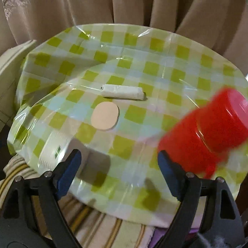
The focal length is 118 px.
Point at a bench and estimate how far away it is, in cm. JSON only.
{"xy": [175, 63], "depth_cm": 39.4}
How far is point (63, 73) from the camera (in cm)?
41.4
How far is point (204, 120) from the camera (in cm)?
13.9
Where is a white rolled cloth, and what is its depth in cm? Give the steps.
Location: (123, 92)
Edges: (100, 90), (145, 94)
Apparent size = √((145 - 100)² + (94 - 90)²) = 45 px
Physical size ≈ 14.1 cm
Depth = focal length · physical size / apparent size = 118 · 14.1 / 45 = 37.0 cm
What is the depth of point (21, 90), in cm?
32.6
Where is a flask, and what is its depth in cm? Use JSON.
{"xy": [211, 131], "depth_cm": 12.2}
